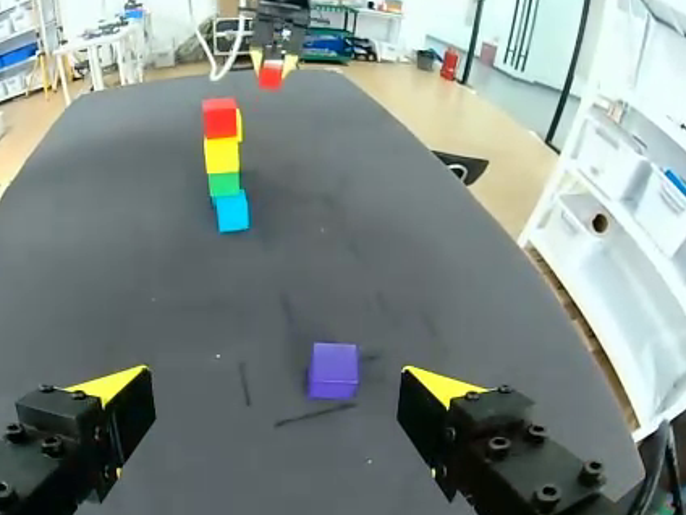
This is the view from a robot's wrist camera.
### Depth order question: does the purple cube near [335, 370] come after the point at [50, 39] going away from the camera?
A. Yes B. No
B

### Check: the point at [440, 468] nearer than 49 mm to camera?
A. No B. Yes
A

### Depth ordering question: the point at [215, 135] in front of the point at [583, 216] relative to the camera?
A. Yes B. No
A

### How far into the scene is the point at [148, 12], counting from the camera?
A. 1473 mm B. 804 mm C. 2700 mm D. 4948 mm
C

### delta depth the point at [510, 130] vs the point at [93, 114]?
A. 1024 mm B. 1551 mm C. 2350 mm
C

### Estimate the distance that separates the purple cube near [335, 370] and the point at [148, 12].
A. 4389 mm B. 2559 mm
A

